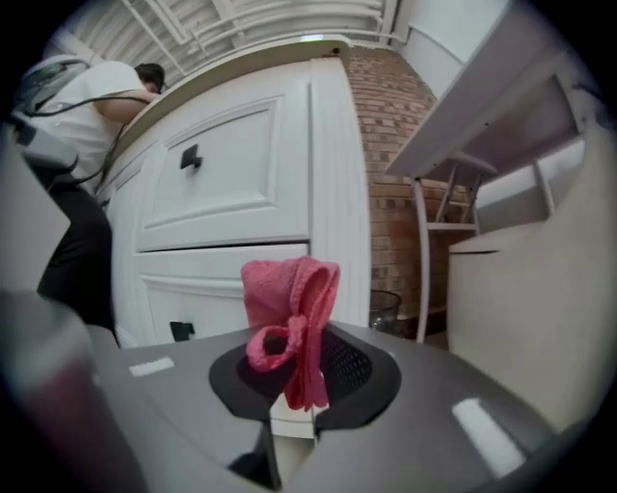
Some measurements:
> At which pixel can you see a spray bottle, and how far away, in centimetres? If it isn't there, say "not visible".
not visible
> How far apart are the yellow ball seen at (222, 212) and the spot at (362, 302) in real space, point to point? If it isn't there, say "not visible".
not visible
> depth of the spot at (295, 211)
12.4 cm
